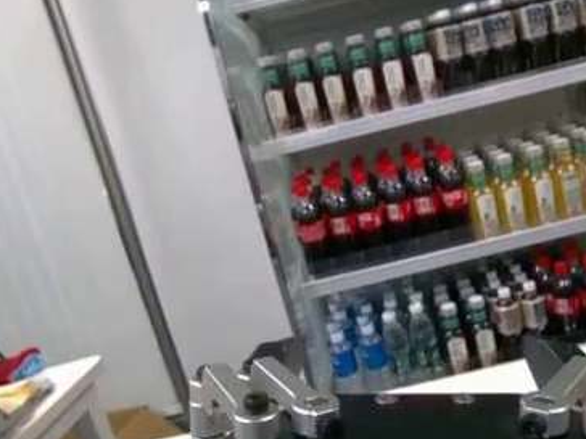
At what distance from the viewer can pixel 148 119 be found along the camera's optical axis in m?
1.874

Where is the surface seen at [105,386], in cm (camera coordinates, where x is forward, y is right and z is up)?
(210.2, -67.8, -61.8)

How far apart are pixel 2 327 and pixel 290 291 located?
4.511 feet

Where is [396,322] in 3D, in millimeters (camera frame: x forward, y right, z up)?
(1281, 257, -253)

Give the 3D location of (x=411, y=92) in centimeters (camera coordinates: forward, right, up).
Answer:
(123.7, 28.4, 30.5)

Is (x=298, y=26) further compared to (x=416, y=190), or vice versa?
(x=298, y=26)

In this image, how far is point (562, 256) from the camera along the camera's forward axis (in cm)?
129.1

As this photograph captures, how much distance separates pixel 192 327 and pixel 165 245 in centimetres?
31.5

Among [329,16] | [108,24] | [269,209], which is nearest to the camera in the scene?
[269,209]

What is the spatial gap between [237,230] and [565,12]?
48.55 inches

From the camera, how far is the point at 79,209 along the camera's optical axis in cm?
197.3

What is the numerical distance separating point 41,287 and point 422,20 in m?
1.620

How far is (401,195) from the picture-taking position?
1.249 meters

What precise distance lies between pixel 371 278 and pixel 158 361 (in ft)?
3.570

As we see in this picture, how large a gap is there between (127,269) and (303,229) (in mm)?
926

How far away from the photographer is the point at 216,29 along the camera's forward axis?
109.6cm

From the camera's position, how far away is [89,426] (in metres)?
1.013

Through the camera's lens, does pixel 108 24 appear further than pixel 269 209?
Yes

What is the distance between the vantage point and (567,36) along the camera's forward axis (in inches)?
45.64

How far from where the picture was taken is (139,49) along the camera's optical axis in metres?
1.832

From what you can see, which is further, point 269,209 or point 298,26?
point 298,26

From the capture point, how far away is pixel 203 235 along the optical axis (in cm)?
192.3

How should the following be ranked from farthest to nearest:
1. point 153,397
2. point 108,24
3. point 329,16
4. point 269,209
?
point 153,397 > point 108,24 > point 329,16 > point 269,209
